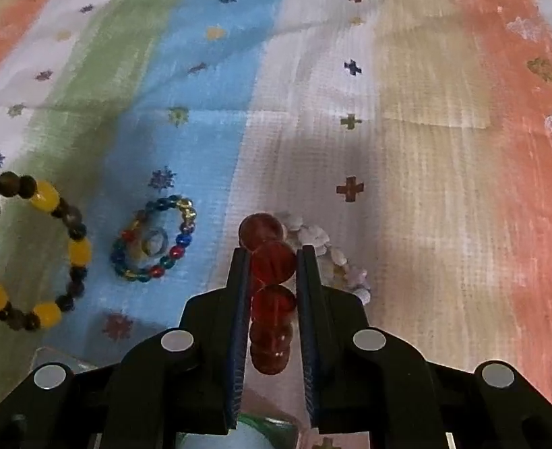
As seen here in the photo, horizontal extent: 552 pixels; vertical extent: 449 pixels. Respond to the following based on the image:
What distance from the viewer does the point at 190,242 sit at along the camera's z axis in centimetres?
28.2

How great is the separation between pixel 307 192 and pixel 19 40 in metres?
0.43

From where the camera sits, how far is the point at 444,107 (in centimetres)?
30.5

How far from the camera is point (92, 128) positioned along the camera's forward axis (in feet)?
1.11

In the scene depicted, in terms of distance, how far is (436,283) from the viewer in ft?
0.82

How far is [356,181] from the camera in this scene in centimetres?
28.7

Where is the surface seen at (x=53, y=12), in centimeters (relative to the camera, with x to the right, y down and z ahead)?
(-29.9, -26.9, 43.9)

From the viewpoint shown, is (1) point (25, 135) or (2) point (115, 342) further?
(1) point (25, 135)

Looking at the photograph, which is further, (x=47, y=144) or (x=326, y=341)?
(x=47, y=144)

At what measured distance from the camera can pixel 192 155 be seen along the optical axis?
0.31 meters

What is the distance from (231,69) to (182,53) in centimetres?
6.2

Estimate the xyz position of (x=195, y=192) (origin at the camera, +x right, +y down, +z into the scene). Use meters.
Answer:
(-0.059, -0.023, 0.299)

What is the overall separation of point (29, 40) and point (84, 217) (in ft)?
0.98

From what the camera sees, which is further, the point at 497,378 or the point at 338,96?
the point at 338,96

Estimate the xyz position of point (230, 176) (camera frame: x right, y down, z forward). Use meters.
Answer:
(-0.033, -0.035, 0.300)

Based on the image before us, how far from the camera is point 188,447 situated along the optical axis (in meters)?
0.22

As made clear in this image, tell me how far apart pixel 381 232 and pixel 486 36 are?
244 mm

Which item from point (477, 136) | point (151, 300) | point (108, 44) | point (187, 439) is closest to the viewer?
point (187, 439)

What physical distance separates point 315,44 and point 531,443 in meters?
0.35

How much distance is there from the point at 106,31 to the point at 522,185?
0.44m

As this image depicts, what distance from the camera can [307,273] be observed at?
0.11 meters

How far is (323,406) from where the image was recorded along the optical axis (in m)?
0.07

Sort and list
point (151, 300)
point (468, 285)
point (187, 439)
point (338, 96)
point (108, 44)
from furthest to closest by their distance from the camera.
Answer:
point (108, 44) > point (338, 96) > point (151, 300) > point (468, 285) > point (187, 439)
